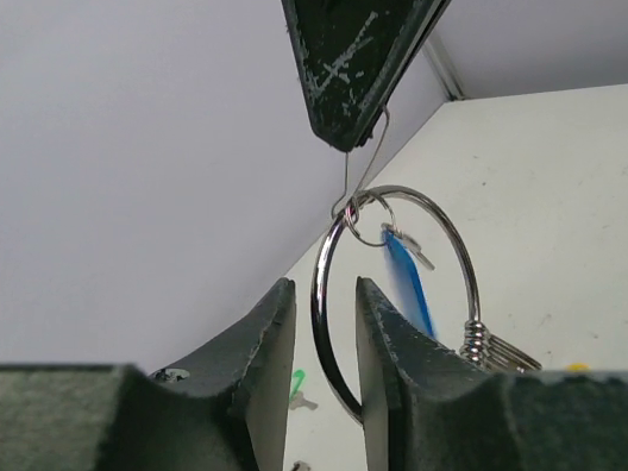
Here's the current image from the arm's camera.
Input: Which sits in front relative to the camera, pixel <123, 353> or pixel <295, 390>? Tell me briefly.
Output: Going with pixel <295, 390>.
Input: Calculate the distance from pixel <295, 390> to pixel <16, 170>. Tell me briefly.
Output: Around 0.478m.
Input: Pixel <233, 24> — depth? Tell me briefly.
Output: Pixel <233, 24> sits about 0.747m away.
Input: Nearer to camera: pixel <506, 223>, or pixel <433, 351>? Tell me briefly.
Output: The nearer one is pixel <433, 351>.
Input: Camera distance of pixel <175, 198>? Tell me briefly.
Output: Maybe 0.747m.
